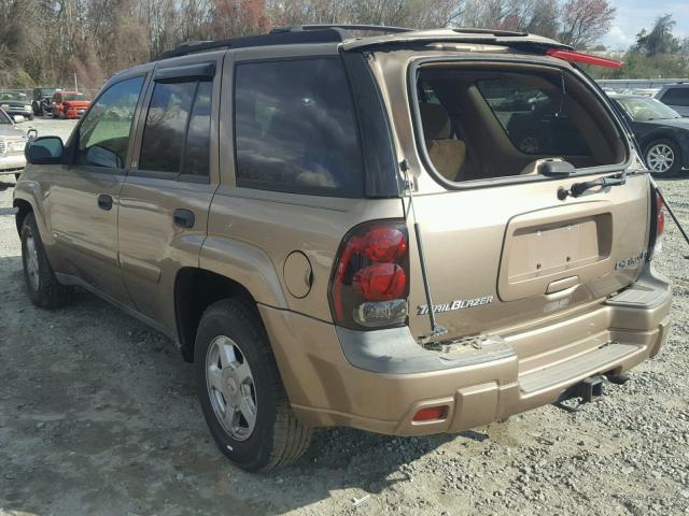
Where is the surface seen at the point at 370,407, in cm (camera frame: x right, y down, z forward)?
(10, 56, 245)

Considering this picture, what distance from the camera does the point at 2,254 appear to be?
7.16 metres

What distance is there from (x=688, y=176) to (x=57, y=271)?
11881 millimetres

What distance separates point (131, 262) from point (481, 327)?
2124 mm

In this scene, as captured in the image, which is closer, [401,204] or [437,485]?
[401,204]

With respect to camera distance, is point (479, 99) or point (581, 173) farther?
point (479, 99)

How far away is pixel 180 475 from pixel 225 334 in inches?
28.8

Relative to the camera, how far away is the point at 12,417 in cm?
369

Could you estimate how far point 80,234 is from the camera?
4422mm

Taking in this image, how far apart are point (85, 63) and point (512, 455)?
61167 millimetres

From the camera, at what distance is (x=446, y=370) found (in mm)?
2393

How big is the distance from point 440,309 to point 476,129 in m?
1.82

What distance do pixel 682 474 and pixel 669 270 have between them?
12.5ft

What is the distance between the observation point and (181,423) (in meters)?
3.63

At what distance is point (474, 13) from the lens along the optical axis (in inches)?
2051

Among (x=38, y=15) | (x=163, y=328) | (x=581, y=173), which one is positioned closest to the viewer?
(x=581, y=173)

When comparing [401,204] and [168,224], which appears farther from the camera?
[168,224]

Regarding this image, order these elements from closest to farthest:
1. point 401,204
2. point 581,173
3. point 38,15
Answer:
point 401,204, point 581,173, point 38,15

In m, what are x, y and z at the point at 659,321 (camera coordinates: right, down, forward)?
(1.54, 0.31, 3.18)

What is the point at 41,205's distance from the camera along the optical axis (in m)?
4.96

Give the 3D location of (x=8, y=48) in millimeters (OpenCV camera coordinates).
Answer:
(-27888, -17357, 54062)

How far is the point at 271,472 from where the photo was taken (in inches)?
124

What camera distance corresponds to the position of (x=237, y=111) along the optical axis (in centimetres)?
306
